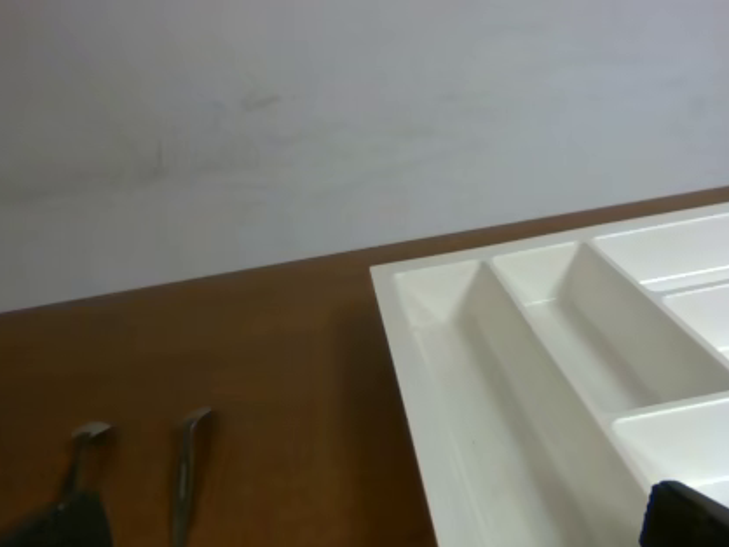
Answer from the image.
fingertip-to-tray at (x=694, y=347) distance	286 millimeters
